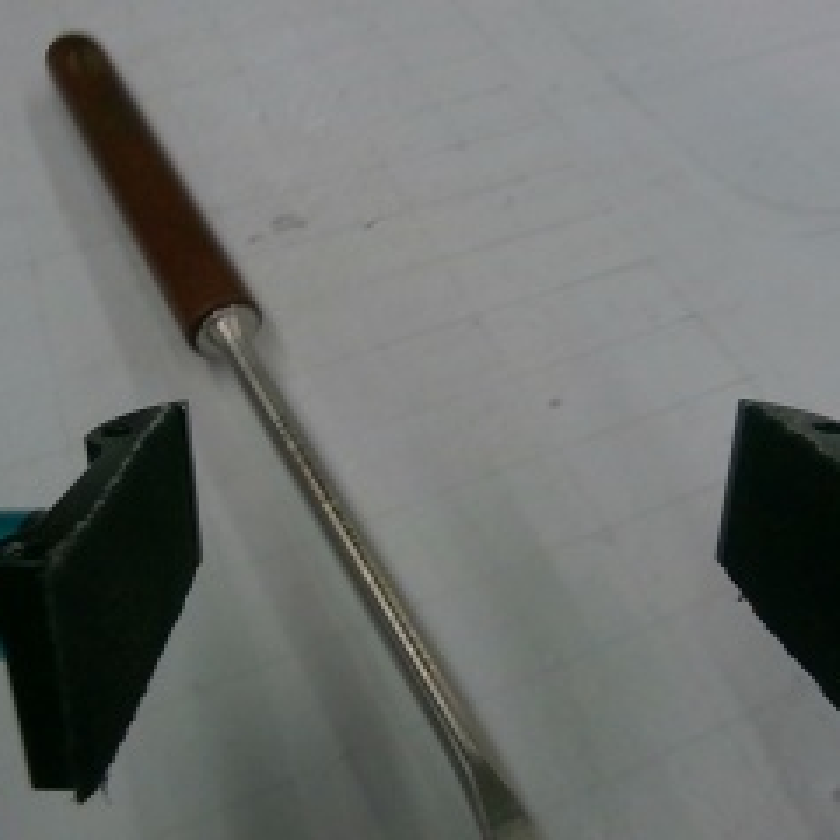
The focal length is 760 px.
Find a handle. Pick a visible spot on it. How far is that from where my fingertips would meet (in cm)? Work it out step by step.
Where the fingertips would meet: pixel (440, 463), depth ≈ 11.2 cm
Handle: pixel (197, 278), depth ≈ 16.8 cm
Ahead = object depth - fingertip depth = 16.8 - 11.2 = 5.6 cm
Right of the fingertips ≈ -4.9 cm
Down from the fingertips ≈ -3.8 cm
Total distance = √(ahead² + right² + down²) = √(5.6² + (-4.9)² + (-3.8)²) = 8.4 cm
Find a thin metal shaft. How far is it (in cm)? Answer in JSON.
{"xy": [229, 327], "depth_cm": 16.5}
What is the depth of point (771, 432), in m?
0.092
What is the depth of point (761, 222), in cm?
19.3
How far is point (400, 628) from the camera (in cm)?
13.7
